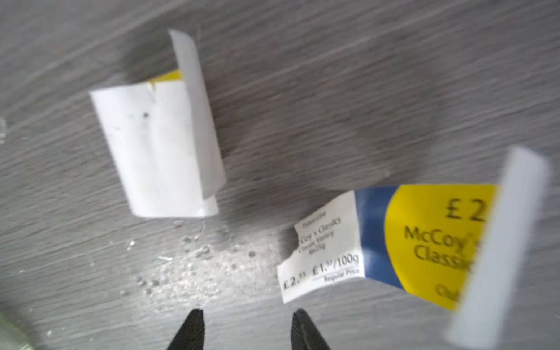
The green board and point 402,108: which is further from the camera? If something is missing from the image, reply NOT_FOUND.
NOT_FOUND
Check if the folded white scrap is closer to camera than point 387,178. If something is missing from the image, reply NOT_FOUND.
yes
Is the table at 330,75 out past 40 millimeters from the camera? If something is missing from the image, reply NOT_FOUND.
yes
